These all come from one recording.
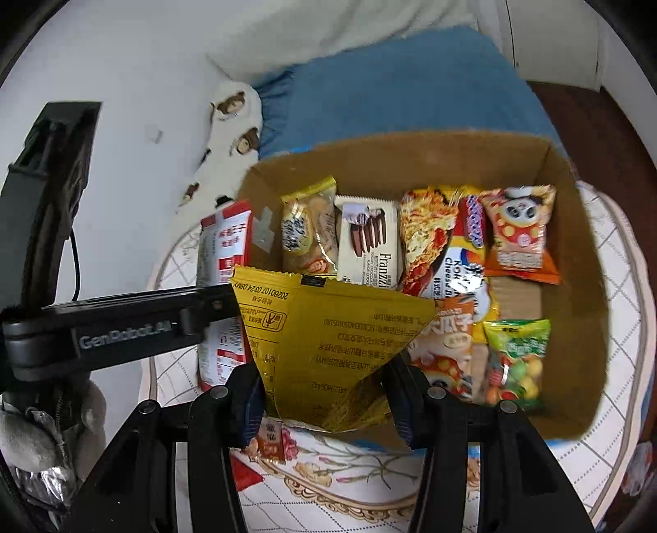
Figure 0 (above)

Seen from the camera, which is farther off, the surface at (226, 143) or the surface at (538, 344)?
the surface at (226, 143)
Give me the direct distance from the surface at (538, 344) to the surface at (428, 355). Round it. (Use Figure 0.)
about 12 centimeters
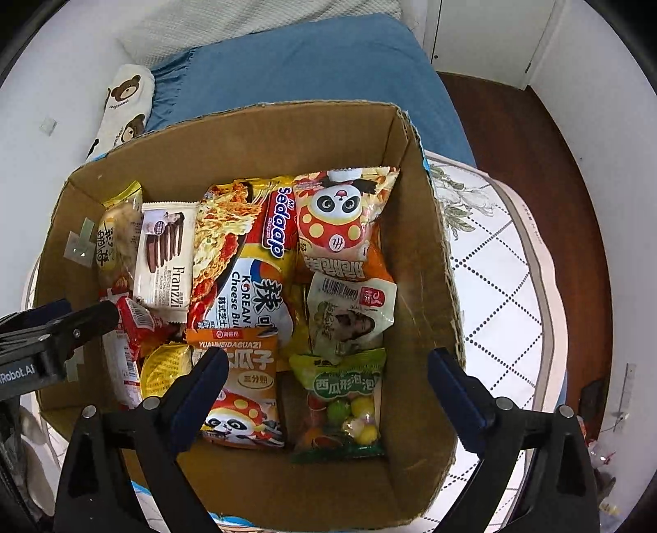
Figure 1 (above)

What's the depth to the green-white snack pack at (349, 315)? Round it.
about 18 centimeters
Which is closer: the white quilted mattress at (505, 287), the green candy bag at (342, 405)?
the green candy bag
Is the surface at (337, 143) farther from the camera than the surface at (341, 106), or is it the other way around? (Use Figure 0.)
the surface at (341, 106)
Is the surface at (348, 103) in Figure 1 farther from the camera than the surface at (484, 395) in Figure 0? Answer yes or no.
no
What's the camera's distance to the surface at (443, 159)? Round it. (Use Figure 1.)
about 34 centimeters
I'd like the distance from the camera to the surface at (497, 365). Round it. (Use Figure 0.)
about 20 centimeters
